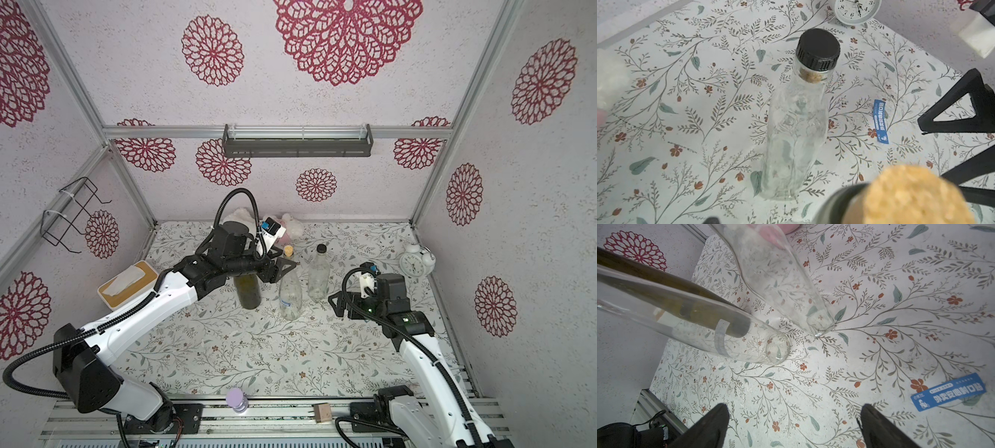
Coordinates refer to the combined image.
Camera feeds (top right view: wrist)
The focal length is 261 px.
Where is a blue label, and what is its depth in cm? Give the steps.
Pixel: (881, 120)
Opposite edges: (878, 99), (881, 143)
Size in the image = √((881 − 878)² + (143 − 99)²) = 44 px
Physical size ≈ 7.4 cm
Depth = focal length × physical size ÷ size in the image = 261 × 7.4 ÷ 44 = 43.9 cm
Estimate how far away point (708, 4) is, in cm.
54.9
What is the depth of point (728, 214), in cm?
34.3
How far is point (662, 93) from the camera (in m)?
0.42
